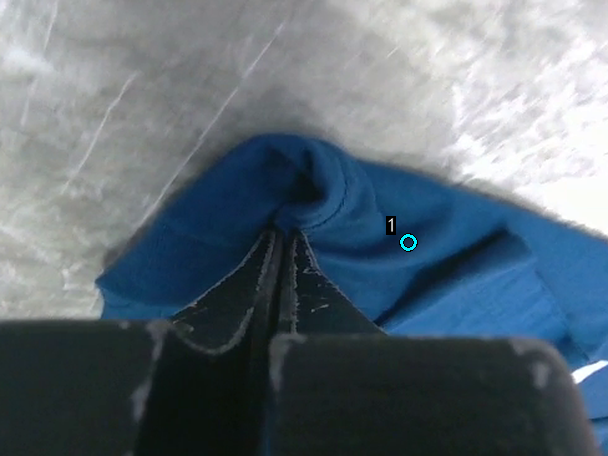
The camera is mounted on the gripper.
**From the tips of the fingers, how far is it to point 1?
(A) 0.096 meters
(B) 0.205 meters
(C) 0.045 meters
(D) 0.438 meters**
C

